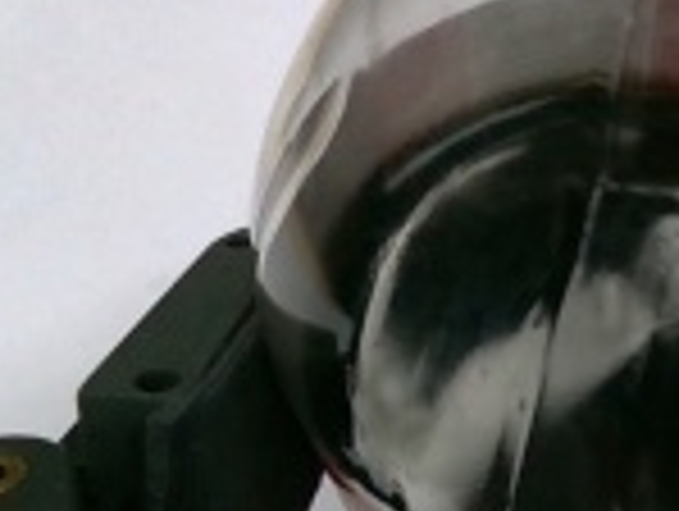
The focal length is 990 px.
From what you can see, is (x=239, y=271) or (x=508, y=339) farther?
(x=239, y=271)

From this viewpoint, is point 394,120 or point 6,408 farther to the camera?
point 6,408

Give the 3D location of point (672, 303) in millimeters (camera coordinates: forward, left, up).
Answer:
(64, -22, -3)

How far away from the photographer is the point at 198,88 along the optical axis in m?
0.238

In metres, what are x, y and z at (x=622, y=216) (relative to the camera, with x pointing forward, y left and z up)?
(0.064, -0.019, 0.003)

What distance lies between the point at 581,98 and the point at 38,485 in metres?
0.047

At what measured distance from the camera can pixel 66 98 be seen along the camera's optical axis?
241 millimetres

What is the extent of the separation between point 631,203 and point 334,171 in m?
0.024

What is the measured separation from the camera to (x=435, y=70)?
7.0 cm

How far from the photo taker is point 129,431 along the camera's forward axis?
8.0cm

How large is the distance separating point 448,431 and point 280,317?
0.020m

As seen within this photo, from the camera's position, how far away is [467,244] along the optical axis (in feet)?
0.227

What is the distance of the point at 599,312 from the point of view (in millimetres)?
65

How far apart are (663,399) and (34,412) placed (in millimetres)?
157

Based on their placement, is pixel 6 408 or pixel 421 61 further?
pixel 6 408

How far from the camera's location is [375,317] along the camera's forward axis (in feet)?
0.244

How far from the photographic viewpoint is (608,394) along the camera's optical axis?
0.066 m

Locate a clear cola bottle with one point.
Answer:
(672,344)
